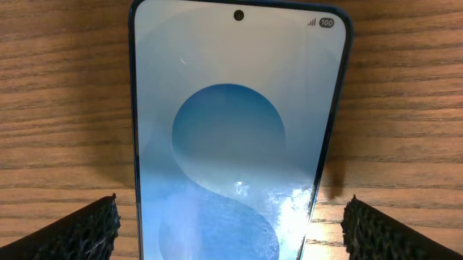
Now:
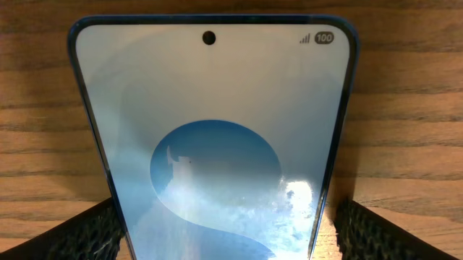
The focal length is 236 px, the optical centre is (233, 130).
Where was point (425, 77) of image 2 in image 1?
[390, 178]
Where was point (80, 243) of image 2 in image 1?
on the gripper
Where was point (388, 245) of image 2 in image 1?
on the gripper
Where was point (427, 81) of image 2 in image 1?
[392, 180]
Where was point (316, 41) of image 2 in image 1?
moved
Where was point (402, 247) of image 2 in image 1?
on the gripper
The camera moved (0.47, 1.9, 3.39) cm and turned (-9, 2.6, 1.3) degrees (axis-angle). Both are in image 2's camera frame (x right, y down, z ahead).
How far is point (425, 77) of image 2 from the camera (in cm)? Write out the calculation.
Same point in image 1: (390, 178)
Lens distortion: small
With the camera's turn undone = (390, 178) rotated by (9, -2.6, -1.3) degrees = (373, 136)
Disparity in y = 136 - 77 = 59 px
Pixels from centre = 136 - 130 = 6 px
Depth = (focal length * move down - pixels from centre * move ahead) / disparity = (236 * 1.9 - 6 * 3.39) / 59 = (448.4 - 20.34) / 59 = 428.06 / 59 = 7.3 cm
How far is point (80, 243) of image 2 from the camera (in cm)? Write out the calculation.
Same point in image 1: it moves with the camera, so can't triangulate
Depth by eye: about 7.3 cm
